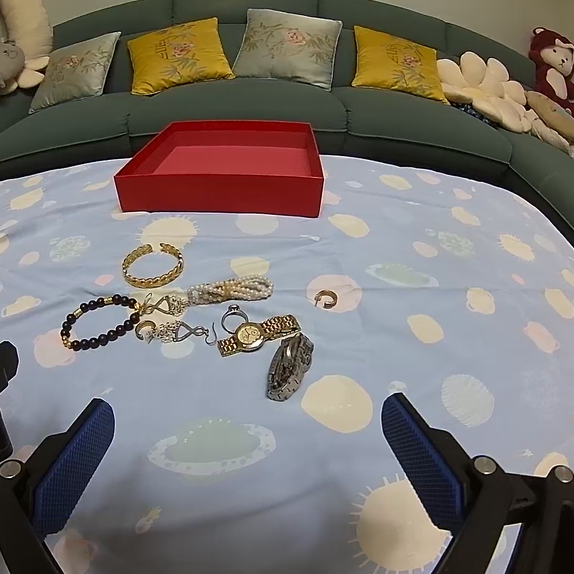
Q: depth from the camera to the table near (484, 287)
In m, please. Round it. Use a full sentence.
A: From the look of it, the table is 0.27 metres from the camera.
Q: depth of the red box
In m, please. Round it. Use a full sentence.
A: From the look of it, the red box is 0.34 metres from the camera.
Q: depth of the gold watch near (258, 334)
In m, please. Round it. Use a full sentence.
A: From the look of it, the gold watch near (258, 334) is 0.24 metres from the camera.
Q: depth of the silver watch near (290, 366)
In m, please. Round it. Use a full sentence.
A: From the look of it, the silver watch near (290, 366) is 0.21 metres from the camera.
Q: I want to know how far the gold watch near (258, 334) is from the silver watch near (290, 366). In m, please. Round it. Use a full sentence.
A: Going straight from the gold watch near (258, 334) to the silver watch near (290, 366) covers 0.04 metres.
